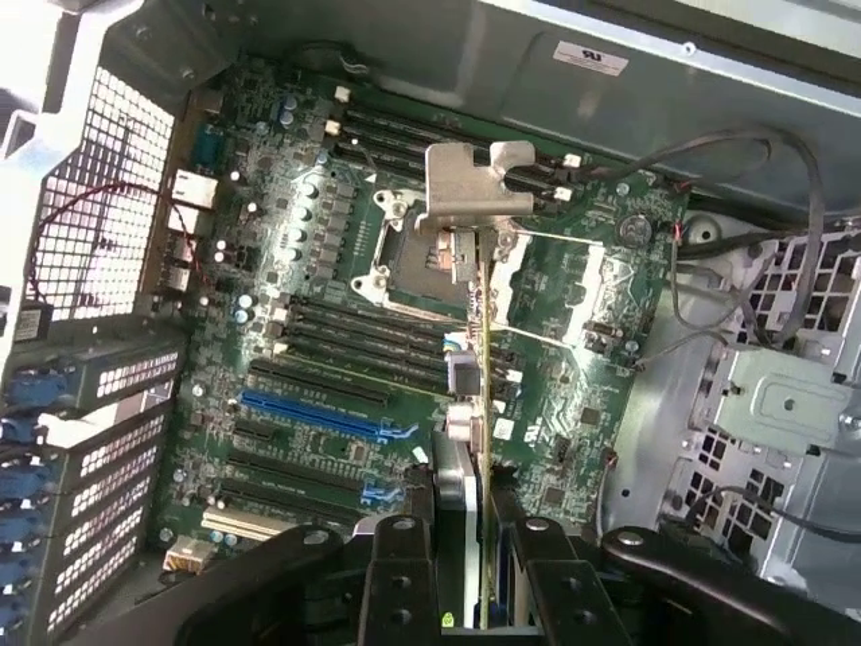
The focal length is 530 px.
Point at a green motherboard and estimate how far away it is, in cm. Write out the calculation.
Position in the image: (315, 396)
Endpoints: (183, 294), (626, 401)
Apparent span = √((626 - 183)² + (401 - 294)²) = 456 px
Actual span ≈ 29.2 cm
Depth = focal length · actual span / apparent span = 530 · 29.2 / 456 = 33.9 cm
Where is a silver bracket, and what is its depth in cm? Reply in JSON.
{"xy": [467, 194], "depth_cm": 13.4}
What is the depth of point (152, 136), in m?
0.27
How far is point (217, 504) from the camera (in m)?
0.34
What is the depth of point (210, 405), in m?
0.34
